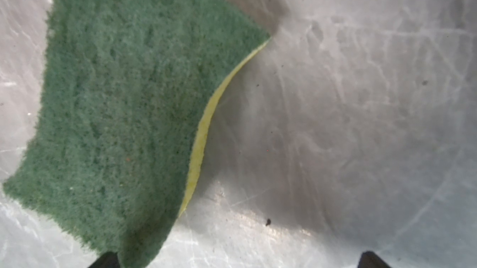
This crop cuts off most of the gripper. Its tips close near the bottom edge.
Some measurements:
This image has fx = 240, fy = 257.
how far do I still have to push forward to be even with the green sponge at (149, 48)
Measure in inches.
Approximately 1.0 in.

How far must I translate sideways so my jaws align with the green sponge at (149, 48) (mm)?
Close to 31 mm to the left.

